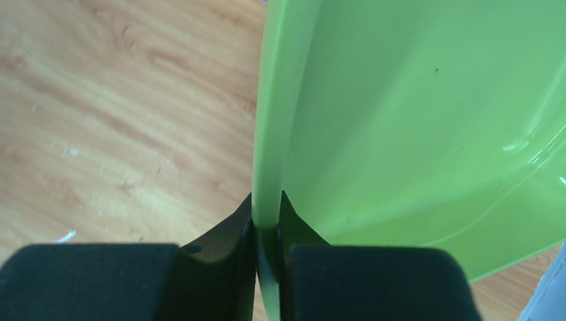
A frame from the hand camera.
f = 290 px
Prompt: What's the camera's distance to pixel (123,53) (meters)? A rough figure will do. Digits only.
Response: 0.34

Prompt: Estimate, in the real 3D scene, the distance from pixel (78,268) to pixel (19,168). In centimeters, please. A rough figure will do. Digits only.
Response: 43

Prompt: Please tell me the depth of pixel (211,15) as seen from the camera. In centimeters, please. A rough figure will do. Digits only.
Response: 33

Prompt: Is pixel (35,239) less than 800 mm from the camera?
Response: Yep

